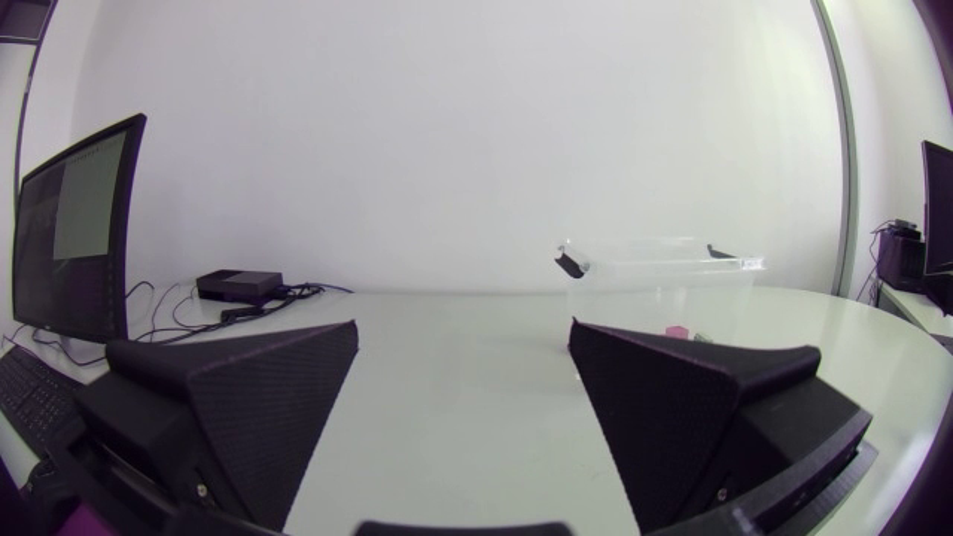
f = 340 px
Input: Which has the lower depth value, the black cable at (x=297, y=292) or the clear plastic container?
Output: The clear plastic container.
